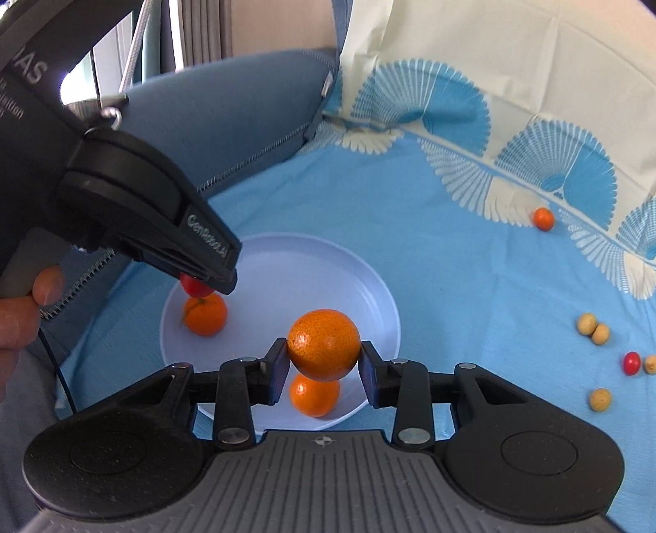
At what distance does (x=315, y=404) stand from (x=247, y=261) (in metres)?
0.156

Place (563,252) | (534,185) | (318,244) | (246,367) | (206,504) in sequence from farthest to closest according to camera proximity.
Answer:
(534,185), (563,252), (318,244), (246,367), (206,504)

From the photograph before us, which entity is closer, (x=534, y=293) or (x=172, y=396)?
(x=172, y=396)

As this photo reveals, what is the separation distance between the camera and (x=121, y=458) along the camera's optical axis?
0.042 metres

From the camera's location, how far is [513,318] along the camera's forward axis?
10.88 inches

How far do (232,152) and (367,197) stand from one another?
0.185 metres

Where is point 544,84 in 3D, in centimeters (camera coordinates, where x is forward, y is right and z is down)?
(34.2, 37.1, -32.3)

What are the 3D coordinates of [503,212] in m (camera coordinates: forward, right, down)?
(0.397, 0.265, -0.094)

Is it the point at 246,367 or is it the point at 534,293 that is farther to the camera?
the point at 534,293

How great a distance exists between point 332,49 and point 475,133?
401 millimetres

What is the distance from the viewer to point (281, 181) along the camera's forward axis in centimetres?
39.3

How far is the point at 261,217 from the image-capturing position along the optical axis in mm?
355

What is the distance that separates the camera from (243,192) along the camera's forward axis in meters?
0.364

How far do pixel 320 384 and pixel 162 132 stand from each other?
283 millimetres

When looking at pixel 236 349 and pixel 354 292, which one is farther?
pixel 354 292

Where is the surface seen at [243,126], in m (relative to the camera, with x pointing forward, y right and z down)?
(0.358, -0.106, -0.195)

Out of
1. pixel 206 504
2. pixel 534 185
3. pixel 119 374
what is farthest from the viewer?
pixel 534 185

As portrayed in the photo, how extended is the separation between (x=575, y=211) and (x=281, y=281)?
52.9cm

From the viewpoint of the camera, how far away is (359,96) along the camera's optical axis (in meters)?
0.479

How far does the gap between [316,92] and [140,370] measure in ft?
1.637

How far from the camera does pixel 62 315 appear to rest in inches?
7.70

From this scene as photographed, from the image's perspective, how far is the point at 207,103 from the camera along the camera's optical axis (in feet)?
1.005

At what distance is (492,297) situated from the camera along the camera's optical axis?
0.968ft
